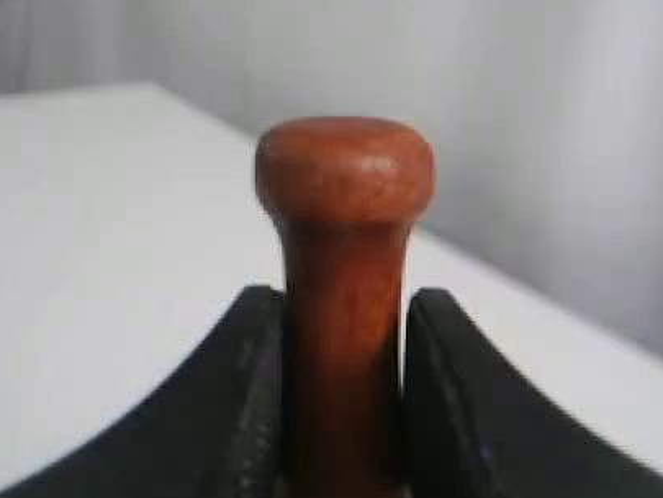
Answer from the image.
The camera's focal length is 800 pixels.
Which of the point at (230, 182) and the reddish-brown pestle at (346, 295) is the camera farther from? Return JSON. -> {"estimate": "point at (230, 182)"}
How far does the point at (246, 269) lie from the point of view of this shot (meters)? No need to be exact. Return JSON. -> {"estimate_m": 0.60}
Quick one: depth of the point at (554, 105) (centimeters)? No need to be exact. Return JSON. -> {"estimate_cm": 61}
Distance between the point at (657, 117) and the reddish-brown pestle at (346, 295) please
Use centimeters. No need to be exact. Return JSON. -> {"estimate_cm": 51}
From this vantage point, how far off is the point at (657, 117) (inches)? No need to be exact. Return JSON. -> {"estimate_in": 22}
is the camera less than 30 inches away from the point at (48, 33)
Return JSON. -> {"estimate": false}
